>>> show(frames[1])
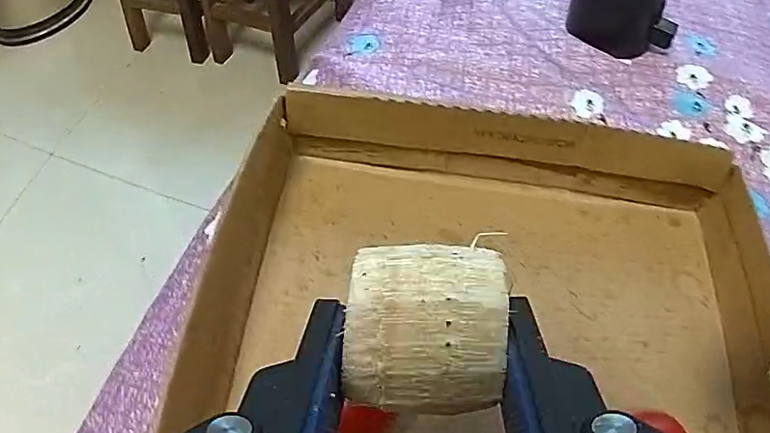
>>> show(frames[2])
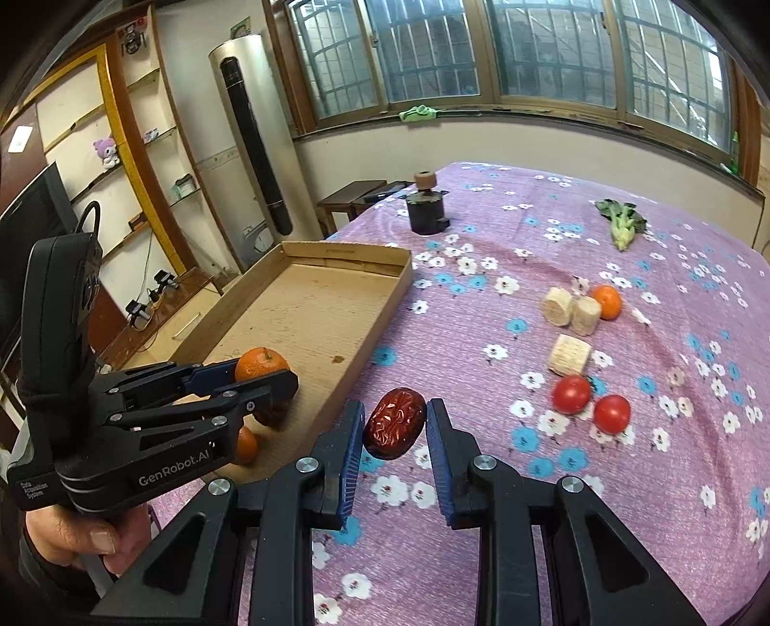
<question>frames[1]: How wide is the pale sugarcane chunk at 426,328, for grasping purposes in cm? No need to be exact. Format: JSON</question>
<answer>{"result_cm": 3}</answer>
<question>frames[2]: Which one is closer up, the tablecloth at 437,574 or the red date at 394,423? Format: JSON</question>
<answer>{"result": "red date"}</answer>
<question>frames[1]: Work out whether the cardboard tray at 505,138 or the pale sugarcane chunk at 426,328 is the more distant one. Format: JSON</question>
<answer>{"result": "cardboard tray"}</answer>
